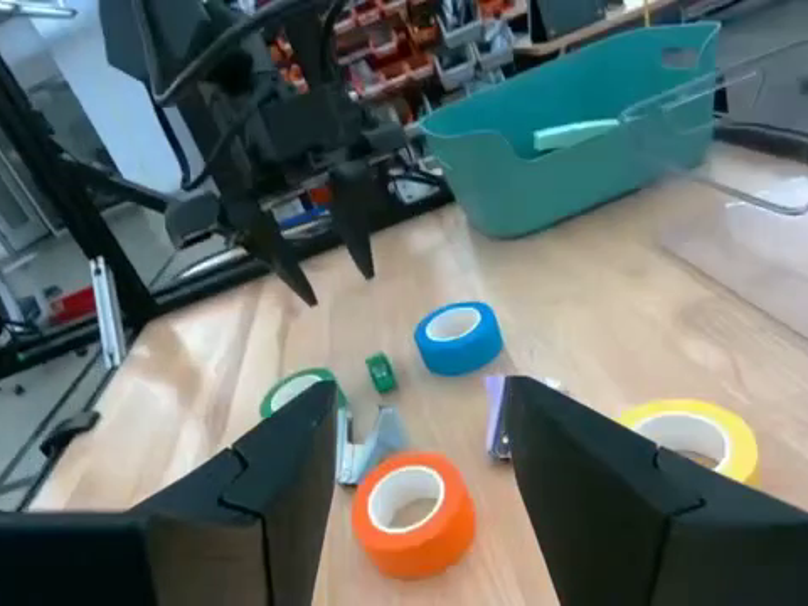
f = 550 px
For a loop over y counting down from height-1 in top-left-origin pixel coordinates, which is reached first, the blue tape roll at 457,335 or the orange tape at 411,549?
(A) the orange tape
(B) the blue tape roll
A
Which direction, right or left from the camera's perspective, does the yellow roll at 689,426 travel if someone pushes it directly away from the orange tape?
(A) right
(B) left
A
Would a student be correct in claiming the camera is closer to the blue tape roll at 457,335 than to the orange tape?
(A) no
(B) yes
A
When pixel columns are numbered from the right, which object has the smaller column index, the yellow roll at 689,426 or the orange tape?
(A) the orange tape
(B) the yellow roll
B
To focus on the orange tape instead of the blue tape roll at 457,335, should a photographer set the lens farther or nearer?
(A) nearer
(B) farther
A
